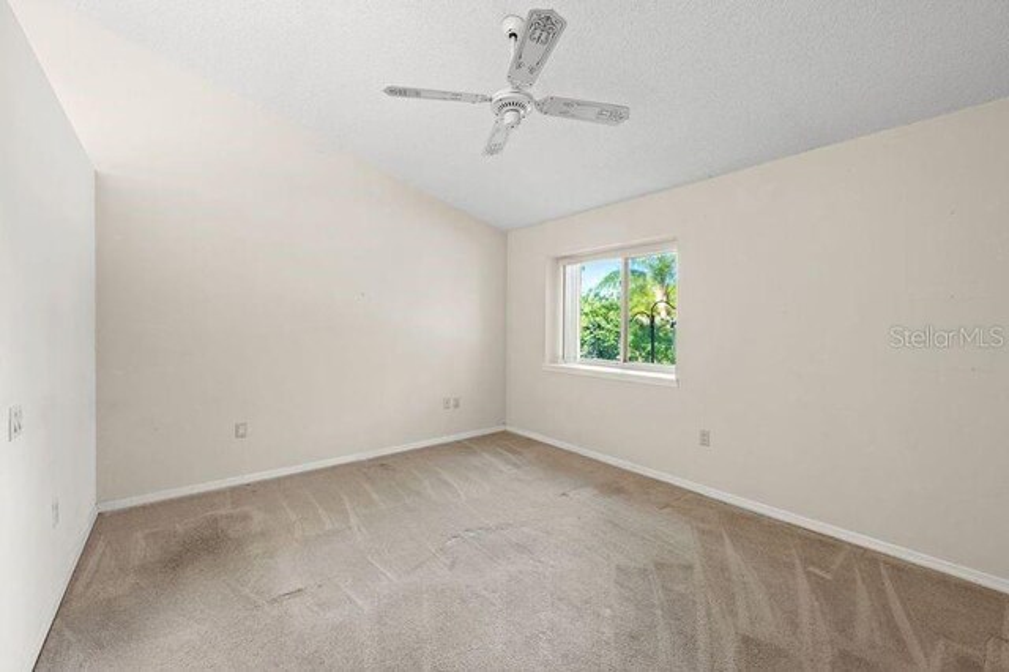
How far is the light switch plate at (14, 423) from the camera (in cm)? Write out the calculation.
Endpoints: (14, 405), (14, 440)
Real span ≈ 12.3 cm
Span in the image = 440 - 405 = 35 px
Focal length ≈ 440 px
Distance = focal length * real span / span in the image = 440 * 12.3 / 35 = 154.6 cm
